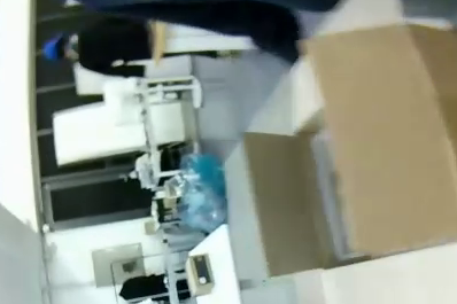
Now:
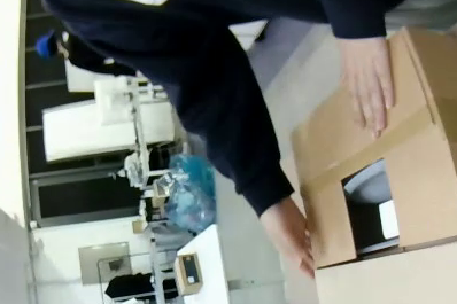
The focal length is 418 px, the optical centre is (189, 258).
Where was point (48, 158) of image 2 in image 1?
[59, 162]
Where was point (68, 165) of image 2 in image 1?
[79, 168]
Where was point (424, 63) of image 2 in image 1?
[423, 60]
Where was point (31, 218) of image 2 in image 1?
[44, 222]
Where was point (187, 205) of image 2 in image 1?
[199, 206]
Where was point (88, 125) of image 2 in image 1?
[99, 128]
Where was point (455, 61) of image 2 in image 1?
[455, 57]
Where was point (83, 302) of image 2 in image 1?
out of view
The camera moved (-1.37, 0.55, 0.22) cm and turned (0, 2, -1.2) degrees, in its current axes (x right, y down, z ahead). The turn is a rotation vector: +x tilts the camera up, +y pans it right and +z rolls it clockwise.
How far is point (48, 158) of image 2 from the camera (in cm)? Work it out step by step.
Same point in image 1: (59, 162)
Lens distortion: too large to triangulate
Depth: about 469.4 cm
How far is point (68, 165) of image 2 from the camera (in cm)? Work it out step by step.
Same point in image 1: (79, 168)
Lens distortion: too large to triangulate
Depth: about 467.8 cm
